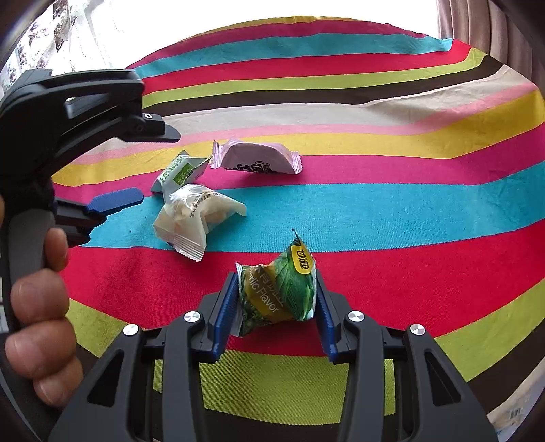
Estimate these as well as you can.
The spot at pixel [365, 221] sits 15 centimeters from the camera.
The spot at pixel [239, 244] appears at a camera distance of 15 centimeters.
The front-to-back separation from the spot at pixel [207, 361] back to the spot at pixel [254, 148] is 11 centimeters.
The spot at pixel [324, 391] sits 9 centimeters from the camera.
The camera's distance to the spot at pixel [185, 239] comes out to 14 centimeters.
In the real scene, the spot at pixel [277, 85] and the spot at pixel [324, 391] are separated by 39 centimeters, point to point.
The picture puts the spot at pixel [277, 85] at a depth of 30 centimeters.
